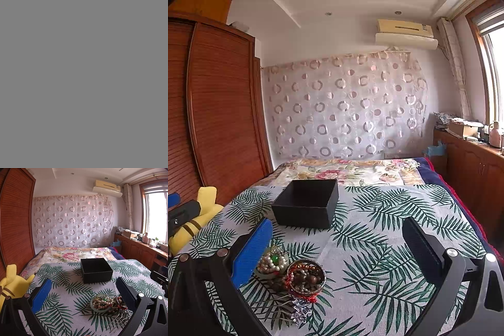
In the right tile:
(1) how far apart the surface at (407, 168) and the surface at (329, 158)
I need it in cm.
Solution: 127.7 cm.
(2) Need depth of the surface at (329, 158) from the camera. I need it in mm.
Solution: 2329 mm.
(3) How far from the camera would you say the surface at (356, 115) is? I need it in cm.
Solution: 206.8 cm.
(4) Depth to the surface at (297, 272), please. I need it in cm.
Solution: 19.6 cm.
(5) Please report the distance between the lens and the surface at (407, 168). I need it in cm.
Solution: 127.9 cm.
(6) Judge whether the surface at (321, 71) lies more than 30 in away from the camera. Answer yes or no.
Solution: Yes.
